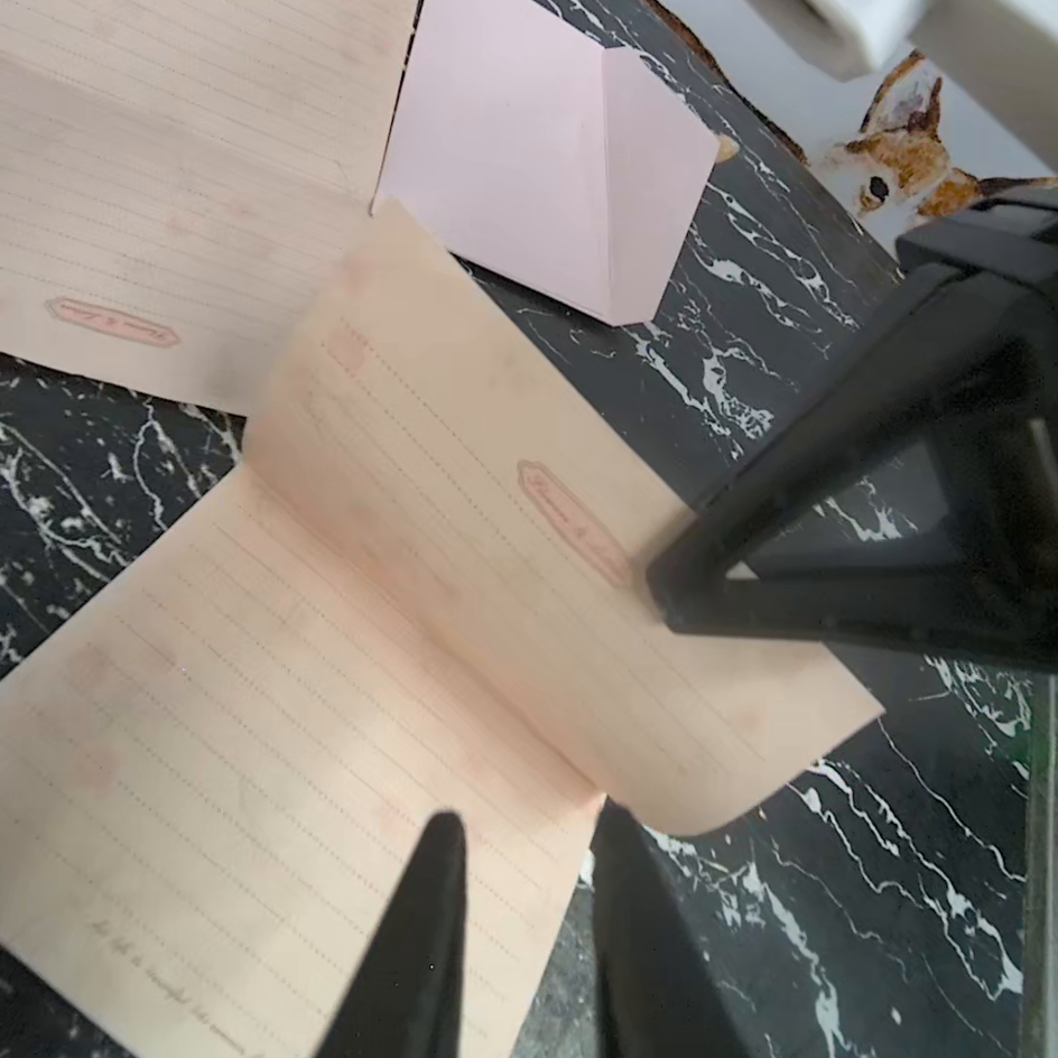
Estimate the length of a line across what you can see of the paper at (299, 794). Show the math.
Actual size ~ 14.6 cm
Edges: (85, 1012), (633, 457)
Apparent size = sqrt((633 - 85)**2 + (1012 - 457)**2) = 780 px
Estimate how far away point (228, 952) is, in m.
0.159
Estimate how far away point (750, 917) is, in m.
0.225
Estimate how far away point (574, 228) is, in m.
0.344
